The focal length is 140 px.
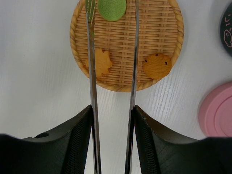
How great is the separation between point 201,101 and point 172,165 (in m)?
0.23

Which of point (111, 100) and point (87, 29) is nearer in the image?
point (87, 29)

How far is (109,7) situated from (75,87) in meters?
0.15

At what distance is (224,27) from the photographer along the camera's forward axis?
206 mm

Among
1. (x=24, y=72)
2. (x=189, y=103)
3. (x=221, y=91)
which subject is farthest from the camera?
(x=24, y=72)

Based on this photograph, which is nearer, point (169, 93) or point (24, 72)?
point (169, 93)

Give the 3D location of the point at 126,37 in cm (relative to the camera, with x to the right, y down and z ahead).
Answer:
(1.8, -8.4, 23.4)

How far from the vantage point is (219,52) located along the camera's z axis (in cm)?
23.0

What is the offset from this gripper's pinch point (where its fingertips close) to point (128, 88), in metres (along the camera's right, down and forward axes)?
(0.025, -0.020, 0.086)

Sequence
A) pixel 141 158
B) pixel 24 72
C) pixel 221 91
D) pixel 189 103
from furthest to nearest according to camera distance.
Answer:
pixel 24 72 > pixel 189 103 > pixel 221 91 > pixel 141 158

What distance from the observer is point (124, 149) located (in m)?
0.28

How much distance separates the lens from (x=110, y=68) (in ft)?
0.79

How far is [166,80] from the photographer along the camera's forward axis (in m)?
0.25

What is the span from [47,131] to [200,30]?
0.26 meters

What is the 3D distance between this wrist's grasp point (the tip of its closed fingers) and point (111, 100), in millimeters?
116

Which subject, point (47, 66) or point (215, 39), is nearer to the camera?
point (215, 39)

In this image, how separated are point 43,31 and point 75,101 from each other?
141mm

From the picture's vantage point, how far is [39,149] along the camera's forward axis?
45 millimetres

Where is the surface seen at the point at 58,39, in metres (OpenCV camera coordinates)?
(-0.105, -0.087, 0.255)

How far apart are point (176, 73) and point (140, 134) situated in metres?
0.17

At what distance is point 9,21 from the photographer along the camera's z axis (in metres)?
0.26

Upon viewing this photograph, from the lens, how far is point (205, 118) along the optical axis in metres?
0.23

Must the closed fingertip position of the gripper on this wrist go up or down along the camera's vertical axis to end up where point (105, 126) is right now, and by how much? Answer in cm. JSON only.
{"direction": "down", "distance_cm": 5.4}

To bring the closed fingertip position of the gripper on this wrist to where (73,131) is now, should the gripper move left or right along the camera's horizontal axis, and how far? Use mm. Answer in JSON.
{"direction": "left", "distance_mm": 21}

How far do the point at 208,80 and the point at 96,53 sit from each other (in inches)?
7.62

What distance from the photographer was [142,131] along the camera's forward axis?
0.323 feet

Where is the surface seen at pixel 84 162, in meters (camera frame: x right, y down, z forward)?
(-0.024, 0.058, 0.110)
